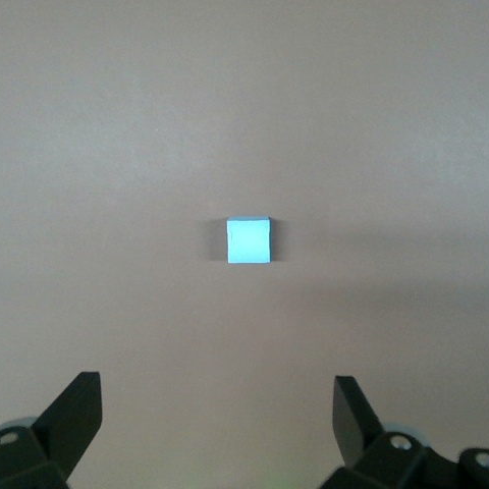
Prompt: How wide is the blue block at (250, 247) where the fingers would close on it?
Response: about 5.9 centimeters

